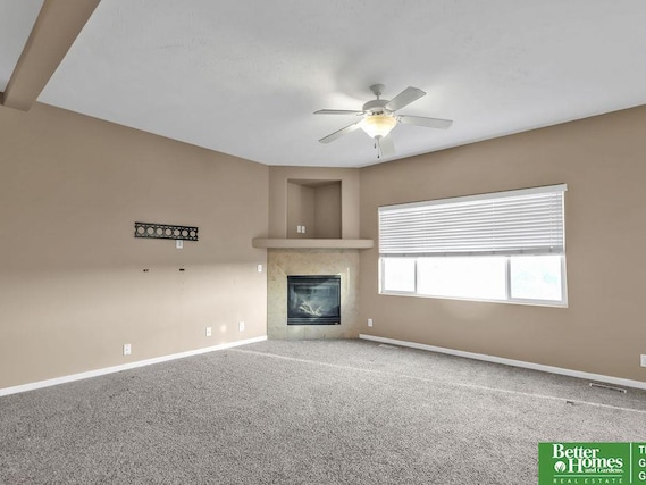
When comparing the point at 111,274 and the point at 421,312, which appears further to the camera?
the point at 421,312

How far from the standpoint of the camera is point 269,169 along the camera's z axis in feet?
19.4

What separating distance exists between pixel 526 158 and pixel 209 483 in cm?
437

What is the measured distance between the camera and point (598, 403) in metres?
3.04

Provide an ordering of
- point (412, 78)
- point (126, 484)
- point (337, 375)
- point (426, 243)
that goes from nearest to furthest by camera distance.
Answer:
point (126, 484) < point (412, 78) < point (337, 375) < point (426, 243)

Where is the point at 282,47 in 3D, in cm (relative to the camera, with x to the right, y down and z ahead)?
(-29, -139, 259)

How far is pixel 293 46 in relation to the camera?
2.57 meters

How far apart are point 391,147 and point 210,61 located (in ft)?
5.62

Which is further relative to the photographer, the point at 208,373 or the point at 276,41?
the point at 208,373

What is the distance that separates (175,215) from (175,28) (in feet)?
8.80

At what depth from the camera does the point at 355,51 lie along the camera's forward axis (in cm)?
262

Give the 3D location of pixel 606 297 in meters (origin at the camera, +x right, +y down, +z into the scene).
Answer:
(2.91, 0.56, 3.58)

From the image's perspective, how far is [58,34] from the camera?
2365 millimetres

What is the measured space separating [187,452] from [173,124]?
3.35m

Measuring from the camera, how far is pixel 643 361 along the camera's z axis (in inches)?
132

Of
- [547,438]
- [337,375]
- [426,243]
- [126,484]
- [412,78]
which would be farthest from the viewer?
[426,243]

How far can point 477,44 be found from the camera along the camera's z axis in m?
2.51

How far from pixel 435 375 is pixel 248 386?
1973 millimetres

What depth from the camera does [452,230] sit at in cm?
479

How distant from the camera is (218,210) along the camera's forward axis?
5.21 m

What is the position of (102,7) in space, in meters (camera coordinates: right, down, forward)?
(-1.33, -1.42, 2.25)

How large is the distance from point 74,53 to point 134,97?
72 cm

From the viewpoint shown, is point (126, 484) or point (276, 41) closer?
point (126, 484)
